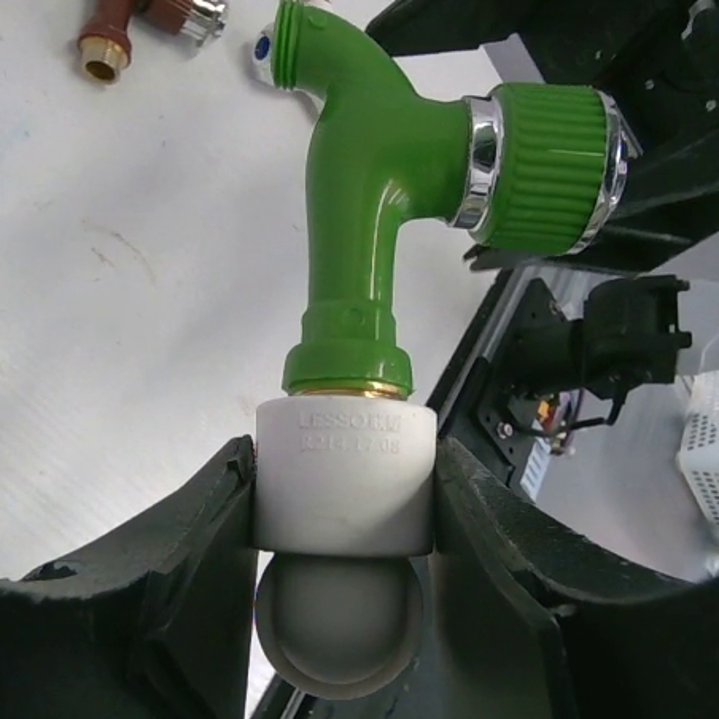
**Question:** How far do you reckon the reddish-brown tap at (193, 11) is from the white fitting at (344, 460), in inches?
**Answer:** Estimated: 13.6 in.

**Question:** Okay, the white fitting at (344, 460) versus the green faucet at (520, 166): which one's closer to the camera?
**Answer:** The white fitting is nearer.

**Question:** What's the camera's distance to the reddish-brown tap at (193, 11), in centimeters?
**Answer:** 35.8 cm, roughly.

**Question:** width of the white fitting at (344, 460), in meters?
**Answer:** About 0.033 m, judging by the image.

